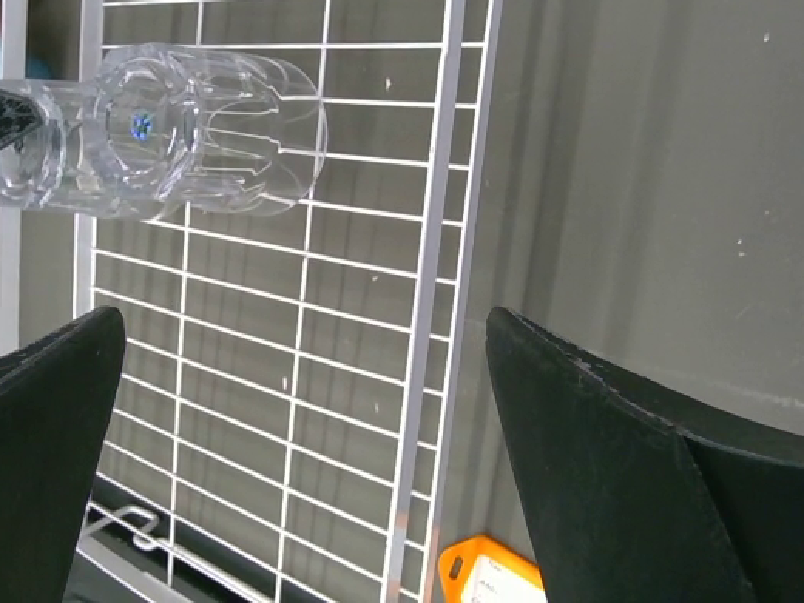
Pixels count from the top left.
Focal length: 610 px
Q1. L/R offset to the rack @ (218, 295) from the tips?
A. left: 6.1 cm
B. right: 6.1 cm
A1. A

